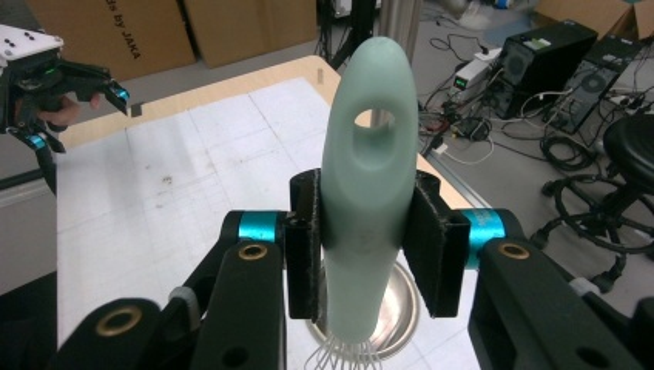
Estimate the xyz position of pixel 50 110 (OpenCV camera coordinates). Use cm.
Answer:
(-38.8, -10.4, 46.6)

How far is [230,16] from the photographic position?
186.9 centimetres

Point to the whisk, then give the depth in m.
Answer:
[367, 185], 0.082 m

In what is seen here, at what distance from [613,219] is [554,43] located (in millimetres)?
782

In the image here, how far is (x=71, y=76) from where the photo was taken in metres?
0.447

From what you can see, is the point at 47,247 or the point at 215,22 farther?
the point at 215,22

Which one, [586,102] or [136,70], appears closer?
[586,102]

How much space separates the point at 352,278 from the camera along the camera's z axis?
0.361 feet

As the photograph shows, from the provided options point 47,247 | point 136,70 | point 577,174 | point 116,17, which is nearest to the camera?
point 47,247

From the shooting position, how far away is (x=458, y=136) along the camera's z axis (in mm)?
1597

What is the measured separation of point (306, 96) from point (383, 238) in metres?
0.660

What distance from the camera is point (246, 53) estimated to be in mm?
2054

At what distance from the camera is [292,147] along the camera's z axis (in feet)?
2.017

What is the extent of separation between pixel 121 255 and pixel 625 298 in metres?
1.451

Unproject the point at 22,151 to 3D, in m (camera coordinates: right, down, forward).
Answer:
(-1.434, -0.154, 1.568)

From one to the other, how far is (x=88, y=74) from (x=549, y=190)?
151.5 cm

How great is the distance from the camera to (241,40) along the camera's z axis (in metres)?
1.993

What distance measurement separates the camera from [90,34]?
1684mm
